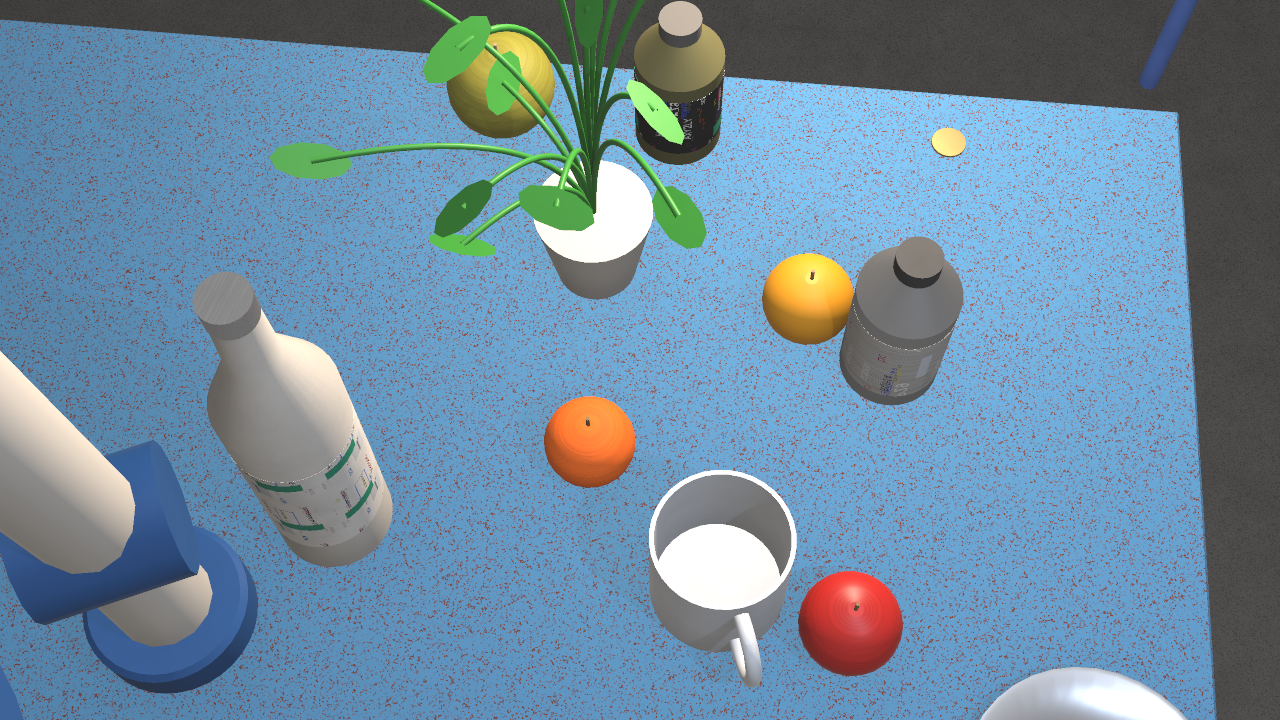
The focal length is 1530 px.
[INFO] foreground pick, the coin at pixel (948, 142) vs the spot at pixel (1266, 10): coin at pixel (948, 142)
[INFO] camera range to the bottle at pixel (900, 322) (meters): 0.965
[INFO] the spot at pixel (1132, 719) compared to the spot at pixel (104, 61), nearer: spot at pixel (1132, 719)
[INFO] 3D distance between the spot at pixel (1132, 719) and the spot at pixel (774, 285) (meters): 0.361
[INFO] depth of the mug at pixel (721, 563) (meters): 1.005
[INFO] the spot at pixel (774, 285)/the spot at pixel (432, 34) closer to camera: spot at pixel (774, 285)
